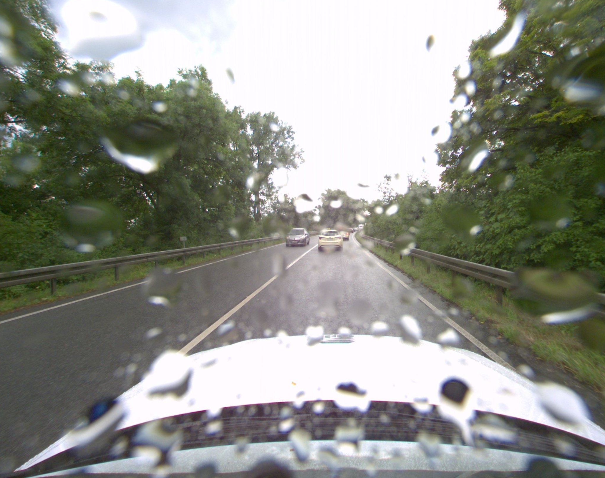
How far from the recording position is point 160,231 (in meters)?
17.2

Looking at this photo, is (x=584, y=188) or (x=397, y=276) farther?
(x=397, y=276)

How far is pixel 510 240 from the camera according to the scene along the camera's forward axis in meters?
6.17

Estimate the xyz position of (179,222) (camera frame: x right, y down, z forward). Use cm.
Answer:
(-733, -103, 1794)

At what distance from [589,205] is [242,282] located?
335 inches

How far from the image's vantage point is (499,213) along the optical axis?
23.1 ft

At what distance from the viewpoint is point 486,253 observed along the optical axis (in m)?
7.59

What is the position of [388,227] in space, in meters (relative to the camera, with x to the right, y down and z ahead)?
(6.93, -0.91, 22.23)

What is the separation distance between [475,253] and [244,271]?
800cm

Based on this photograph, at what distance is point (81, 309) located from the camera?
6.29m

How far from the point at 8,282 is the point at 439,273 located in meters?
10.8

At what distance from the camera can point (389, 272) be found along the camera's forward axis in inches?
380

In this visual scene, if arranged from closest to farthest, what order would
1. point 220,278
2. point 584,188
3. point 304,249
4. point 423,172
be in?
1. point 584,188
2. point 220,278
3. point 423,172
4. point 304,249

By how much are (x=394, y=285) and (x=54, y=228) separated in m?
11.0

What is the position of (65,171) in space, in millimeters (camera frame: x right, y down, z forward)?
(-11225, -3196, 14550)

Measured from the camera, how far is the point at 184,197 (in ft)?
52.0

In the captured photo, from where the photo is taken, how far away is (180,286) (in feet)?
27.5

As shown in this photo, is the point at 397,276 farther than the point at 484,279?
Yes

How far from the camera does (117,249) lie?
12.7 metres

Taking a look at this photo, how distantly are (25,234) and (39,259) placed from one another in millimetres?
810

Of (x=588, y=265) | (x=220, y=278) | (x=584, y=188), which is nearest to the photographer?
(x=588, y=265)

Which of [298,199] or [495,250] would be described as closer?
[495,250]

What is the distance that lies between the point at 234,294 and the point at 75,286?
614 cm
